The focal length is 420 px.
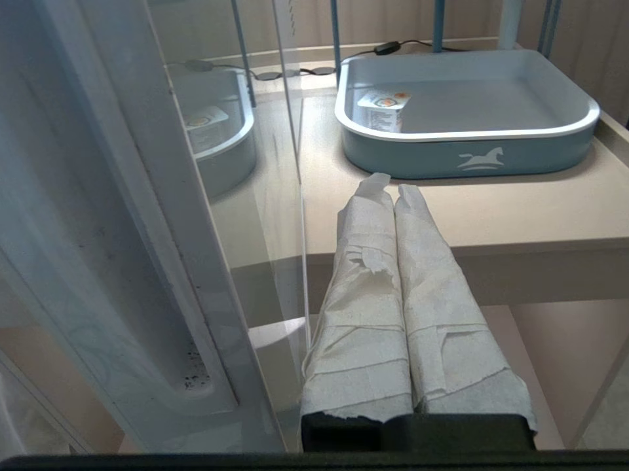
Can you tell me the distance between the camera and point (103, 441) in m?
0.784

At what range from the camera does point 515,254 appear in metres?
0.436

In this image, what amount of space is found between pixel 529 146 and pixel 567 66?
665 millimetres

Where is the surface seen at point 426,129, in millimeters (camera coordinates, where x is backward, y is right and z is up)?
(-643, 174, 165)

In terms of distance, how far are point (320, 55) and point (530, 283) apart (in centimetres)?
73.4

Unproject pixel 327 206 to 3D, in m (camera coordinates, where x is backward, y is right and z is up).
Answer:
(-0.502, 0.016, 0.034)

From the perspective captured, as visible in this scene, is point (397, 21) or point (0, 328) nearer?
point (0, 328)

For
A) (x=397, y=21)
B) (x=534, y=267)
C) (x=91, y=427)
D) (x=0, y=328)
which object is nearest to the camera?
(x=534, y=267)

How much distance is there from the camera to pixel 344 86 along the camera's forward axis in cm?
63.7

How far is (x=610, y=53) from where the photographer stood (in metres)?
0.938

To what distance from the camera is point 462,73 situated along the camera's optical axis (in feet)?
2.527

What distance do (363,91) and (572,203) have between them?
38.7cm

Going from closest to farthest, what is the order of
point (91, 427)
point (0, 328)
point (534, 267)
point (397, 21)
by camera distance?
point (534, 267) → point (0, 328) → point (91, 427) → point (397, 21)

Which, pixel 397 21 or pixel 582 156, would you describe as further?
pixel 397 21

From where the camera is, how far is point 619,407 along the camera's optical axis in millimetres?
1130

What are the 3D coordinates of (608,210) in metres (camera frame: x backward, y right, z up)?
(-0.448, 0.332, 0.029)

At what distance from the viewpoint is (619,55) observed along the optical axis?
0.941 metres

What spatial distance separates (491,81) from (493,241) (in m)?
0.467

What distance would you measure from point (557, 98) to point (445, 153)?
269 mm

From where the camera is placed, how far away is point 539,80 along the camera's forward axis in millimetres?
689

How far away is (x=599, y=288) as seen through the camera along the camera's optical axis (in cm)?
47.2

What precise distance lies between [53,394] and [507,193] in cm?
71.8

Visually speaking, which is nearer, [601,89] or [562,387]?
[562,387]
